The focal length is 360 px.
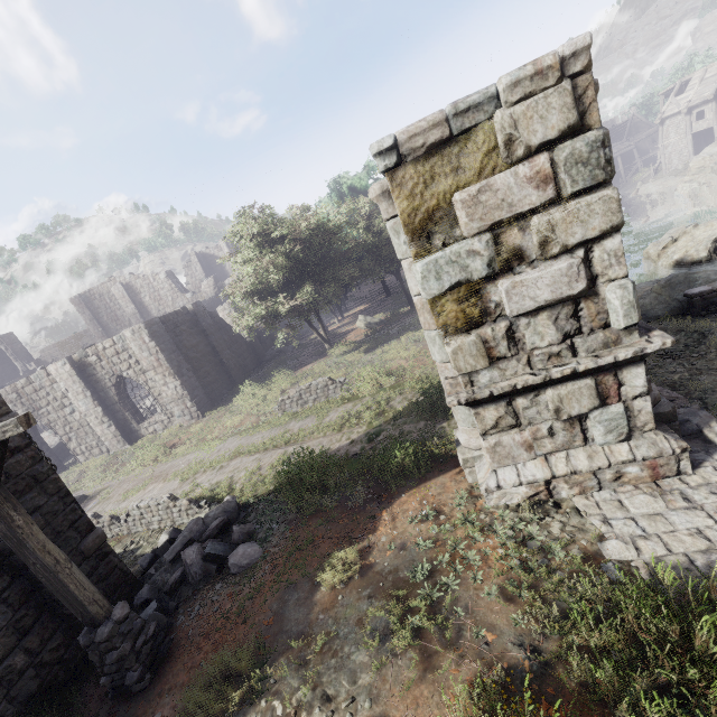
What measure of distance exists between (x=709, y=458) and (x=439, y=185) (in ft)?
19.3

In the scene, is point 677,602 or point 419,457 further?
point 419,457

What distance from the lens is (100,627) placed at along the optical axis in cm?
563

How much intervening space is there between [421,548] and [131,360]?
18759 millimetres

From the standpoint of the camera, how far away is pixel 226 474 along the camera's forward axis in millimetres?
11617

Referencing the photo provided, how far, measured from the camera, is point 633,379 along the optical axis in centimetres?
524

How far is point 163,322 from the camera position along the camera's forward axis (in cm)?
1973

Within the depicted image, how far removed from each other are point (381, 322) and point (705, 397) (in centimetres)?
1849

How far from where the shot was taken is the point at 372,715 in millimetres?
4070

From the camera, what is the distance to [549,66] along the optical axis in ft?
13.0

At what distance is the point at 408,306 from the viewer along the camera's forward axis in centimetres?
2756

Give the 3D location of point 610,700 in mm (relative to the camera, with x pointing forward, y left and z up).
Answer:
(3461, -2428, -3304)

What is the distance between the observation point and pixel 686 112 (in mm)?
40438

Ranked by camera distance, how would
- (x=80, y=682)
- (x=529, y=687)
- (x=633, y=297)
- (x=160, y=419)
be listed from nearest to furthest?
(x=529, y=687)
(x=633, y=297)
(x=80, y=682)
(x=160, y=419)

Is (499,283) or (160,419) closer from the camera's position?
(499,283)

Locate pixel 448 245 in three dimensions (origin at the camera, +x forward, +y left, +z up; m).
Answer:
(4.88, -1.23, 1.53)

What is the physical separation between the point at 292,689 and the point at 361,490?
12.1ft

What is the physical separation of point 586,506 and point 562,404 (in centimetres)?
172

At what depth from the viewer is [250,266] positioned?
52.1 feet

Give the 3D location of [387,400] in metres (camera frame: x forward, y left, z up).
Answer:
(11.69, -0.93, -1.37)

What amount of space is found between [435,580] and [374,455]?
3816 mm

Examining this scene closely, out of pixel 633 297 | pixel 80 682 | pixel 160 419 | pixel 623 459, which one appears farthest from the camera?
pixel 160 419

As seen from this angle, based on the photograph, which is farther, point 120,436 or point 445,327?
point 120,436
